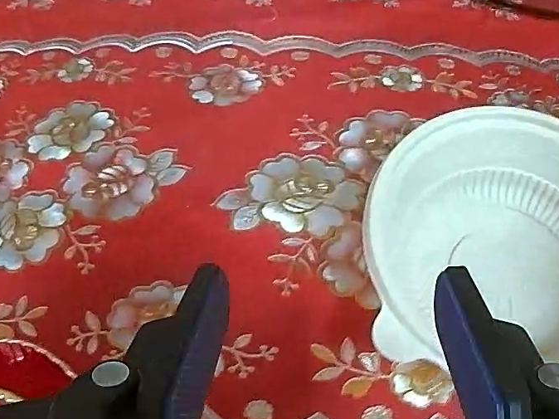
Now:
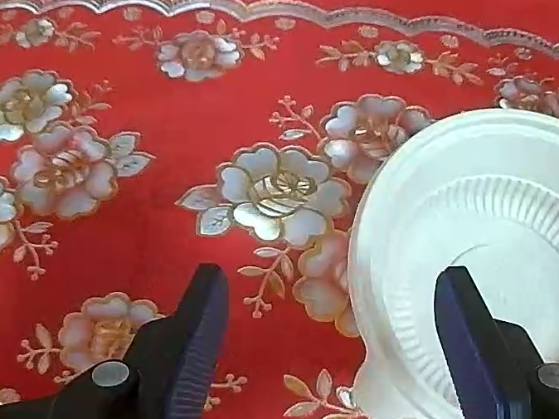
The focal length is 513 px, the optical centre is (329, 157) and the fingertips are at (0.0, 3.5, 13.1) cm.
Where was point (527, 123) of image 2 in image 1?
[512, 118]
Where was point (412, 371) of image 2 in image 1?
[426, 337]
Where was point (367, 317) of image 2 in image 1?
[384, 292]
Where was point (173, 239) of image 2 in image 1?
[209, 234]
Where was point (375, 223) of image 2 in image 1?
[383, 213]
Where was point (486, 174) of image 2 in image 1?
[482, 167]
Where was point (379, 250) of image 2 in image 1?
[389, 237]
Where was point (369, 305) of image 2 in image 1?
[384, 283]
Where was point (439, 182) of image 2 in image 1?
[439, 175]
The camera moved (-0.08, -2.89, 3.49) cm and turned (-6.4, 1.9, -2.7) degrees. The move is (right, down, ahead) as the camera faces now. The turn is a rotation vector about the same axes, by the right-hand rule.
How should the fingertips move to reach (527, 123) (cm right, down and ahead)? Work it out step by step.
In image 1: (512, 118)
Lens distortion: small
With the camera's turn undone = (512, 118) rotated by (6.4, -1.9, 2.7) degrees = (498, 69)
Shift in y = 69 - 123 = -54 px
Pixels from centre = 69 - 157 = -88 px
Depth = (focal length * move down - pixels from centre * move ahead) / shift = (513 * (-2.89) - (-88) * 3.49) / (-54) = (-1482.57 - (-307.12)) / (-54) = -1175.45 / (-54) = 21.8 cm
Right of the camera ~ 8.8 cm
Down from the camera ~ -1.5 cm
Offset = (right, down, depth) - fingertips = (8.8, -1.5, 21.8) - (0.0, 3.5, 13.1) = (8.8, -5.0, 8.7) cm
Would closing now pinch that exact spot? no
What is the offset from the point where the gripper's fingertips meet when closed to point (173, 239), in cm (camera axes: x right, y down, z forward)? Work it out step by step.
In image 1: (209, 234)
Lens distortion: small
With the camera's turn undone = (209, 234) rotated by (6.4, -1.9, 2.7) degrees = (190, 170)
Shift in y = 170 - 239 = -69 px
Pixels from centre = 170 - 157 = 13 px
Depth = (focal length * move down - pixels from centre * move ahead) / shift = (513 * (-2.89) - 13 * 3.49) / (-69) = (-1482.57 - 45.37) / (-69) = -1527.94 / (-69) = 22.1 cm
Right of the camera ~ -7.0 cm
Down from the camera ~ 3.7 cm
Offset = (right, down, depth) - fingertips = (-7.0, 3.7, 22.1) - (0.0, 3.5, 13.1) = (-7.0, 0.2, 9.0) cm
Would closing now pinch that exact spot? no
